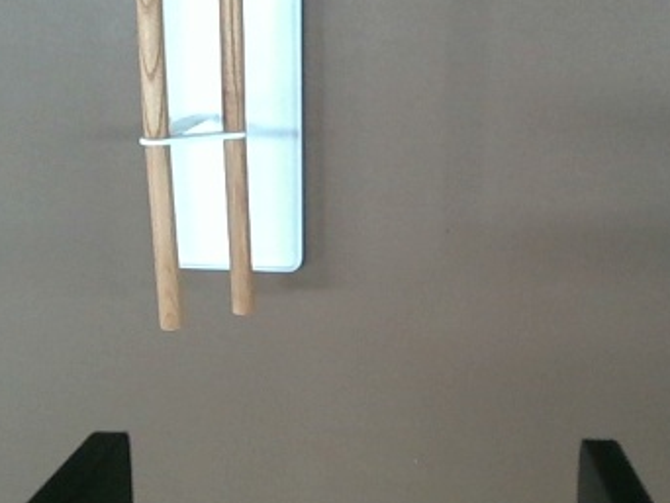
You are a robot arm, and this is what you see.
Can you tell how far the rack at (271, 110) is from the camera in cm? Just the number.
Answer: 56.9
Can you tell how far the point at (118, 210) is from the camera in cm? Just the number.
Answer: 61.3
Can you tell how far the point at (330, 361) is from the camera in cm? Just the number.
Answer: 62.6
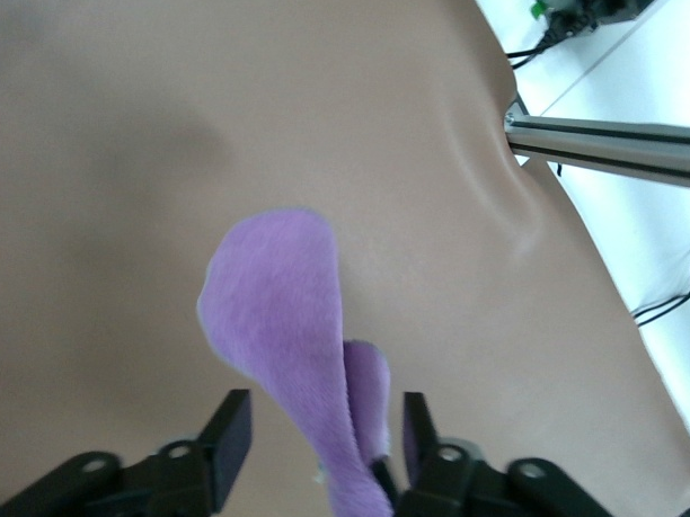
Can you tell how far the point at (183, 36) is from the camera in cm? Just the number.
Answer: 44.0
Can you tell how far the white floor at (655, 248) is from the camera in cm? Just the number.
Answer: 76.8
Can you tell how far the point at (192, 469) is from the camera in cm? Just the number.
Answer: 10.8
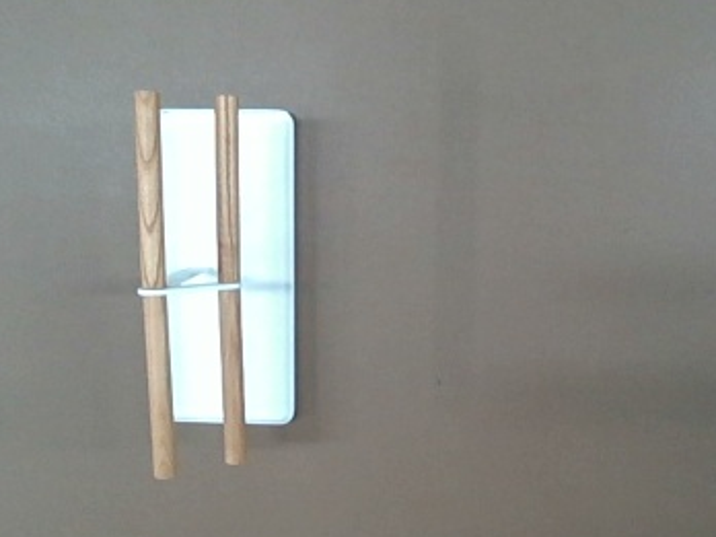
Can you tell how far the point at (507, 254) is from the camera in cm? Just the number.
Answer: 60.2
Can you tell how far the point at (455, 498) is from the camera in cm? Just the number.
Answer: 62.3
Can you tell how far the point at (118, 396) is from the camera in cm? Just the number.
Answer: 64.0
